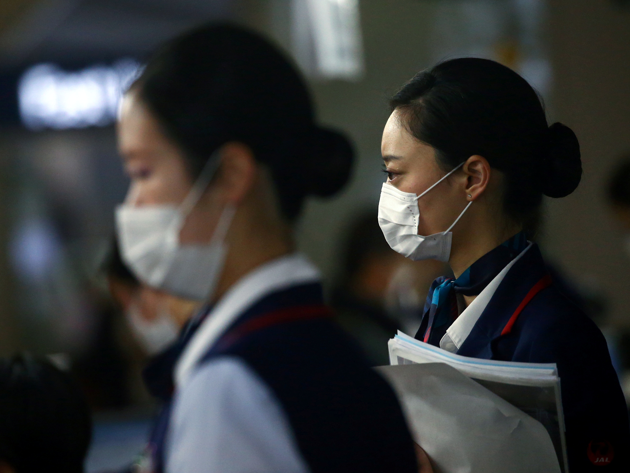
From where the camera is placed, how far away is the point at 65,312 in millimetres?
12676

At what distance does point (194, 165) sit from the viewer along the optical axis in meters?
1.75

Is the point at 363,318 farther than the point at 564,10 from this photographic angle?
No

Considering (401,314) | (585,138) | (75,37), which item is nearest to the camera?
(585,138)

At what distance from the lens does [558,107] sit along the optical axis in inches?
200

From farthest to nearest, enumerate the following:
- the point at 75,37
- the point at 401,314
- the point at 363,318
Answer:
the point at 75,37 > the point at 401,314 > the point at 363,318

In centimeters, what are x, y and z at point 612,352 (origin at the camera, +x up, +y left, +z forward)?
(-49, -125, 633)

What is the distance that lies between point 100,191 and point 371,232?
24.2ft

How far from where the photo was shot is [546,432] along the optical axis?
1.81 metres

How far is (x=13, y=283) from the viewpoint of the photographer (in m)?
11.9

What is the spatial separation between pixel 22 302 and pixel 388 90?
1031 centimetres

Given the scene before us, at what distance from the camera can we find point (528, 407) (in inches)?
71.6

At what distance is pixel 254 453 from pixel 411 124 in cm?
65

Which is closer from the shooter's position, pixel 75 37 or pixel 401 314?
pixel 401 314

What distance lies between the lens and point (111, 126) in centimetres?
1284

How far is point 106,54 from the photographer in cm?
1264

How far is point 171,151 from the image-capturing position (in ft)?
5.74

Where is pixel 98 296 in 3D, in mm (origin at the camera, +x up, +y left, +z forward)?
(-469, 1706, 11919)

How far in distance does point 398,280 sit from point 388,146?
5687 mm

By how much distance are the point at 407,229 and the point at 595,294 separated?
269 inches

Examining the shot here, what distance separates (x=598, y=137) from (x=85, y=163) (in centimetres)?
719

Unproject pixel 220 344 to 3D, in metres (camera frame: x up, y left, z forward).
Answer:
(-0.11, 0.10, 1.56)

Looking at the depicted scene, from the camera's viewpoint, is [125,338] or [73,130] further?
[73,130]
